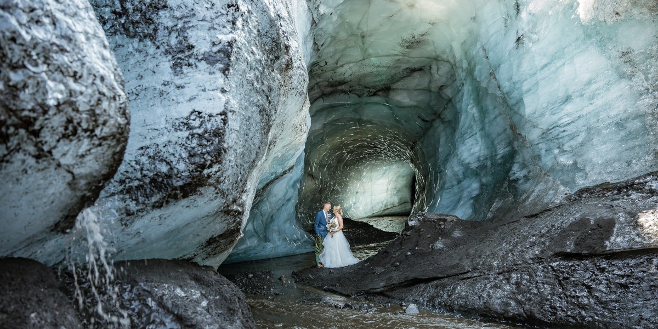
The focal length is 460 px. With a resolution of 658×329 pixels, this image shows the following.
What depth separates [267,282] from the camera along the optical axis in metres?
6.97

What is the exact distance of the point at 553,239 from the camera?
4.81m

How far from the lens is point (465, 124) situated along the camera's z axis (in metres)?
8.84

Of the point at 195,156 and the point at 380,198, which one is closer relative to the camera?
the point at 195,156

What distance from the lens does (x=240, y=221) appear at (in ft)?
13.6

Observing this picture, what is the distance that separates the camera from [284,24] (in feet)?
15.6

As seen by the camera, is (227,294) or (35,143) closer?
(35,143)

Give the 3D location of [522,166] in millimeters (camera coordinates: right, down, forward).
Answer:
(3090, 39, 7285)

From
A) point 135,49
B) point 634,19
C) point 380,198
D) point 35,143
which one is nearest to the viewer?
point 35,143

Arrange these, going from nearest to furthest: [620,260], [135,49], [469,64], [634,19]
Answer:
[135,49] → [620,260] → [634,19] → [469,64]

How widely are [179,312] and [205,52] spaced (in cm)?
193

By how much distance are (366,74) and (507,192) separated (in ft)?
13.9

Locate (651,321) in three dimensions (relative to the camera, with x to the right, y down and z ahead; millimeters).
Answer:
(2626, 1276, 3725)

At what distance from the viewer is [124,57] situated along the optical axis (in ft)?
11.2

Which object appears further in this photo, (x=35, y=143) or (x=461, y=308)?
(x=461, y=308)

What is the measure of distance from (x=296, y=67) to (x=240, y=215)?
71.5 inches

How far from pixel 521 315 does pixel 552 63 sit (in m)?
3.96

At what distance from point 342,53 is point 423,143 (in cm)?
354

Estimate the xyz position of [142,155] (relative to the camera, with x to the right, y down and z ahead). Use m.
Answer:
(-1.30, -0.06, 3.19)

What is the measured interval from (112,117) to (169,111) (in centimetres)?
92

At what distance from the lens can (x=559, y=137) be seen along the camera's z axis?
21.2 ft

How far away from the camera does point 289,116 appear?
5.59 m

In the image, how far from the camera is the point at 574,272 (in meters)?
4.36
